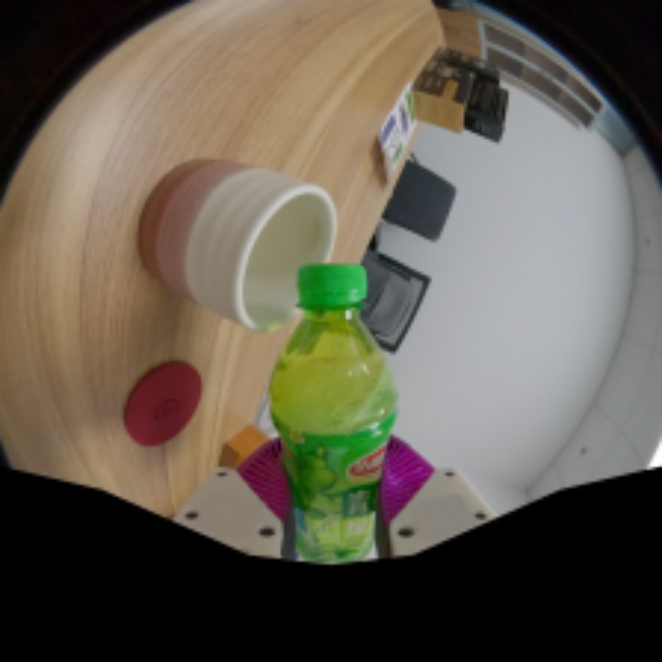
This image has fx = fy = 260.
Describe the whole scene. A gripper with purple fingers holds a bottle of yellow-green drink with a green cap. Behind it, a white and pink cup and a flat red disc are on a wood-grain table. Dark chairs, boxes and a pale floor can be seen beyond the table.
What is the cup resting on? A wooden table.
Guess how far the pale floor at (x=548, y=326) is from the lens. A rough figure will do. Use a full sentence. In camera coordinates, the pale floor at (x=548, y=326) has a depth of 4 ft.
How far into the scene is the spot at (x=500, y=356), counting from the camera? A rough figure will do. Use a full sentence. The spot at (x=500, y=356) appears at a camera distance of 4 ft.
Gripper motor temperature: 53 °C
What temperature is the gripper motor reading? 53 °C
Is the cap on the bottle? Yes, it is.
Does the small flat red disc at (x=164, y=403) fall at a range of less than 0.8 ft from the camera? yes
